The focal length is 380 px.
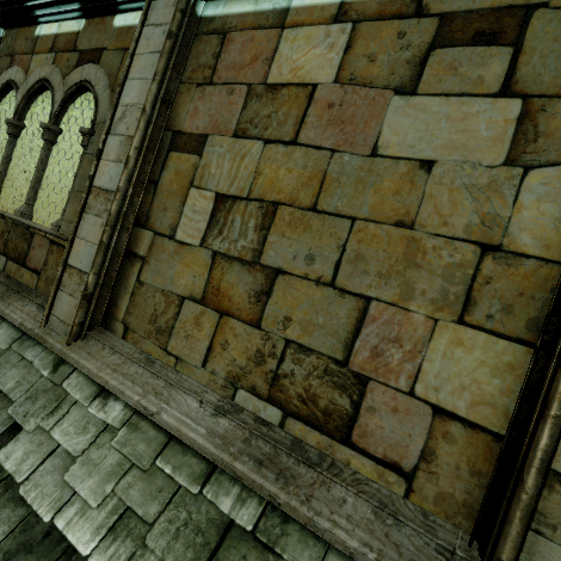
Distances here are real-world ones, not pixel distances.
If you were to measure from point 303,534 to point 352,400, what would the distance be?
84 cm

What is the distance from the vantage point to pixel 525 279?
2.22m

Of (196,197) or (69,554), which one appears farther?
(196,197)

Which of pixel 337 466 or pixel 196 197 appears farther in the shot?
pixel 196 197

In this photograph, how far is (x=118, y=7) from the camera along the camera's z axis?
4.46 meters

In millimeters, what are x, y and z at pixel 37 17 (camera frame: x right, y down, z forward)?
(-3457, -3736, 5345)

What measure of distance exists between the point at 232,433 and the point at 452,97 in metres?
2.79

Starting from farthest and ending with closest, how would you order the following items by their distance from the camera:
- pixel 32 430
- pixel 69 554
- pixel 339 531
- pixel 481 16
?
1. pixel 32 430
2. pixel 481 16
3. pixel 69 554
4. pixel 339 531

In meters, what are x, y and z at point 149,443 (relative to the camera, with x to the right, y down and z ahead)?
(-0.98, 1.22, 2.81)

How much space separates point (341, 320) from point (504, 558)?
1486 mm

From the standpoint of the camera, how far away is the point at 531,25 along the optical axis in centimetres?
242

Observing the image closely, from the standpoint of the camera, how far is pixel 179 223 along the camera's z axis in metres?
3.52

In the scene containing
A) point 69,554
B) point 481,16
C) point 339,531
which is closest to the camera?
point 339,531

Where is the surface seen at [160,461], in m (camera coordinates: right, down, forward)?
(-0.87, 1.30, 2.70)

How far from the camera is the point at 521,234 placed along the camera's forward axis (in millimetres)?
2264

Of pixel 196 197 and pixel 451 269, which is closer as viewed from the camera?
pixel 451 269

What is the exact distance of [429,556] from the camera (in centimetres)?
212

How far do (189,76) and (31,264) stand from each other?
290 cm

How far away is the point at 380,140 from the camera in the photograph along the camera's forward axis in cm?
275

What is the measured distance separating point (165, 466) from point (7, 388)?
1.90m

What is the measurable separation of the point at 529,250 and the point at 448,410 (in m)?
1.03

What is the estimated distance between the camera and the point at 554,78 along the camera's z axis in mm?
2320

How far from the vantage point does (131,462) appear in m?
2.75
